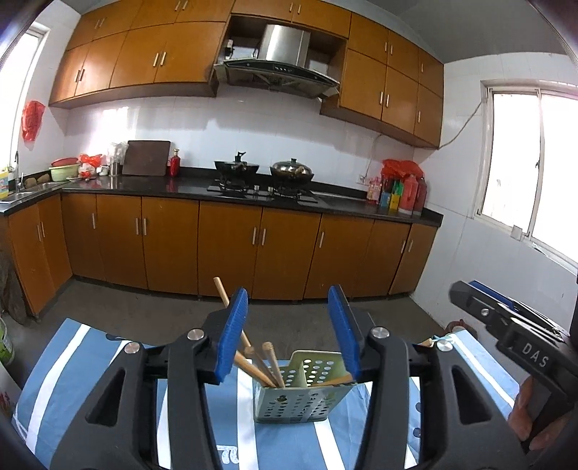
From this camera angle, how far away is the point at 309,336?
1323 mm

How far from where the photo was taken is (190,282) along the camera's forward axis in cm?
137.6

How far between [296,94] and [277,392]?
1.935 m

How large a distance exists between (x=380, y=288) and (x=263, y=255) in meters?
1.062

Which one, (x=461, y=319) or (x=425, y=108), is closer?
(x=461, y=319)

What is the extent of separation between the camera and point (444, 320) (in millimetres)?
1477

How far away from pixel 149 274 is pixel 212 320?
4.970 ft

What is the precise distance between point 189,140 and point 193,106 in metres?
0.291

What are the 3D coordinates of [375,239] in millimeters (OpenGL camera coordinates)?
(647, -36, -1561)

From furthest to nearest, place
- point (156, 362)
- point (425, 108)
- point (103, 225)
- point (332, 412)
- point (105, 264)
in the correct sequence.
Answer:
1. point (425, 108)
2. point (105, 264)
3. point (103, 225)
4. point (332, 412)
5. point (156, 362)

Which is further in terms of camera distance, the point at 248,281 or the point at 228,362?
the point at 248,281

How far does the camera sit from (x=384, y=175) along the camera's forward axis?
191.4 cm

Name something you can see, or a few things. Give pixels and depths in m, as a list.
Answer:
- chopsticks [274,365]: 0.175 m
- green holder [297,394]: 0.234 m

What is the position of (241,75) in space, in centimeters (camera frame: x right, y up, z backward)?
(-33.2, 112.4, -126.0)

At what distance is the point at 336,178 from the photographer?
6.337 feet

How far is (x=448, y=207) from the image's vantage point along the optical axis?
1577 mm

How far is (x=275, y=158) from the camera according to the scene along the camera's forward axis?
5.776ft

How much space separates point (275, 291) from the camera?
154.0cm
